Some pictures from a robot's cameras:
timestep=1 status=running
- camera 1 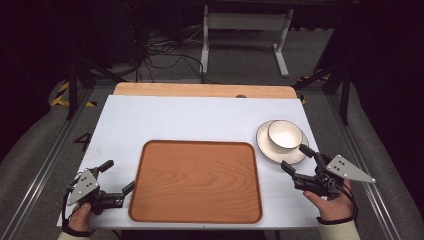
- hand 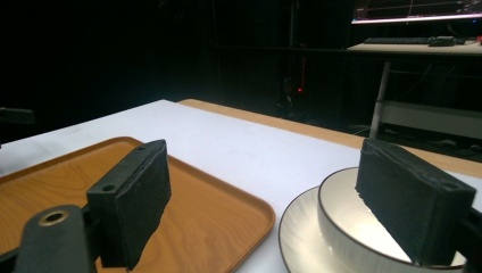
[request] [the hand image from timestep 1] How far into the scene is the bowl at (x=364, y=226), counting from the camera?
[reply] Around 0.26 metres.
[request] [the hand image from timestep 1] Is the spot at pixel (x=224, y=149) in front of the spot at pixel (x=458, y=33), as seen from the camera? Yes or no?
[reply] Yes
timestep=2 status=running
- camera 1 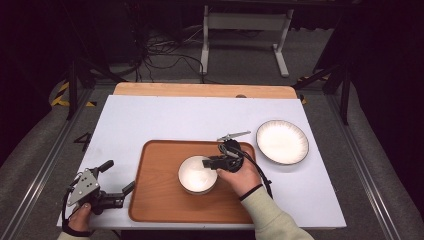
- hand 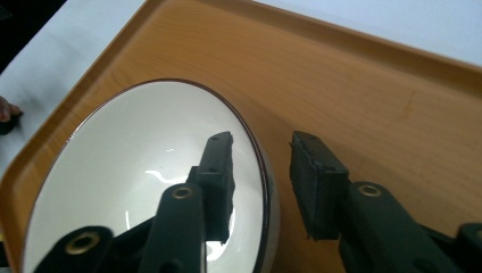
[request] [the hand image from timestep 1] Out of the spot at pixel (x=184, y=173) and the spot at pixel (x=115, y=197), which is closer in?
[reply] I'd say the spot at pixel (x=115, y=197).
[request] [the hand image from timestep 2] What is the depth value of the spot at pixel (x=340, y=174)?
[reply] 0.07 metres.
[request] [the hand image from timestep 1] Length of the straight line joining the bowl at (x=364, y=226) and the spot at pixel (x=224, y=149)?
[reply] I'd say 0.26 metres.
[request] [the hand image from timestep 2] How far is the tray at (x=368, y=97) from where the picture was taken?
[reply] The depth is 0.14 metres.
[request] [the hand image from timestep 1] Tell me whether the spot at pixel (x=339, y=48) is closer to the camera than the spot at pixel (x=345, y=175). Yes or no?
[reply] No
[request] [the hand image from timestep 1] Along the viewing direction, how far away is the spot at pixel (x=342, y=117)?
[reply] It's 1.81 metres away.
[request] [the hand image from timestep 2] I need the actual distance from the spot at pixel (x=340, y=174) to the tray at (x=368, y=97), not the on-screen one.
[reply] It's about 0.09 metres.
